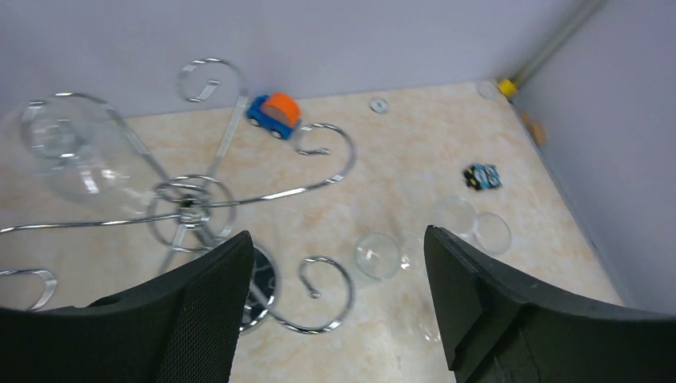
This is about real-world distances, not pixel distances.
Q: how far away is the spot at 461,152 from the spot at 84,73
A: ~68.3 centimetres
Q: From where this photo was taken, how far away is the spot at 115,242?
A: ~51.6 centimetres
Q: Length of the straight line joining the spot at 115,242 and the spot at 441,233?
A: ~54.5 centimetres
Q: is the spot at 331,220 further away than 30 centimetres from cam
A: Yes
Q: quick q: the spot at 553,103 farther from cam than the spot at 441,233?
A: Yes
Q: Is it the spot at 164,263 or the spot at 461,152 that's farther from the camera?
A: The spot at 461,152
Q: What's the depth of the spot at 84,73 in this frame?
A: ~50.5 centimetres
